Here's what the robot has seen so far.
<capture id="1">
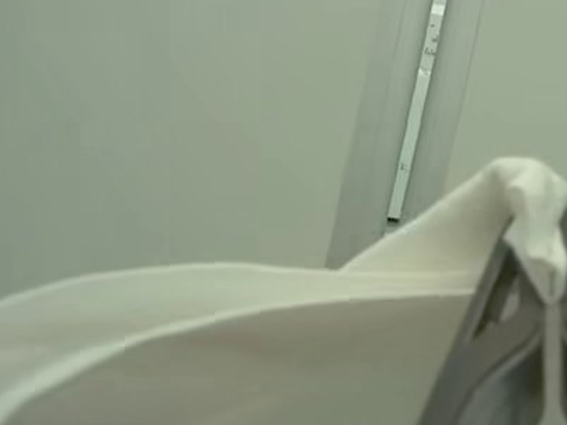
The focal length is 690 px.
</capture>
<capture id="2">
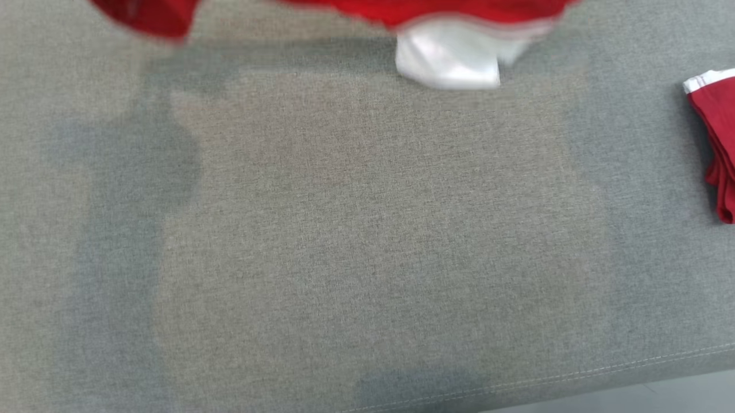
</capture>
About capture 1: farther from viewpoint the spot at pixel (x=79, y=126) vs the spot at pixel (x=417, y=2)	the spot at pixel (x=79, y=126)
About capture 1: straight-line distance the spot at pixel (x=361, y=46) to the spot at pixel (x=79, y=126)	21.8cm
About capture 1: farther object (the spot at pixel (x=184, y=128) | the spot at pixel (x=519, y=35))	the spot at pixel (x=184, y=128)
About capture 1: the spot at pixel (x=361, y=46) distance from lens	50.6cm
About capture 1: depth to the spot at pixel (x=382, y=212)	49.4cm
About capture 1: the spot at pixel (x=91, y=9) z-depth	58.4cm
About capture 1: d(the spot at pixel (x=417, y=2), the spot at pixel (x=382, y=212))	15.3cm
